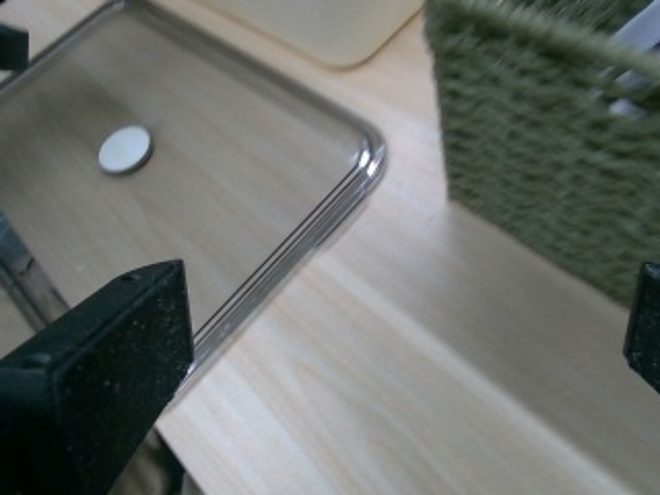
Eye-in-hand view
lens-to-pixel (149, 320) distance: 0.078 m
pixel (576, 318) observed depth: 0.187 m
nearer item, pixel (434, 378) vs pixel (574, 184): pixel (574, 184)
